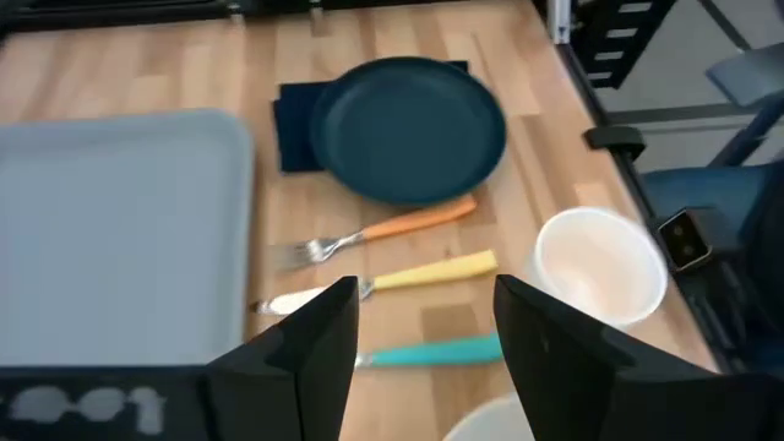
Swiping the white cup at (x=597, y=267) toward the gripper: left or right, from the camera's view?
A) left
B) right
A
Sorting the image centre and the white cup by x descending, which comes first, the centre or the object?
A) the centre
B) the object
B
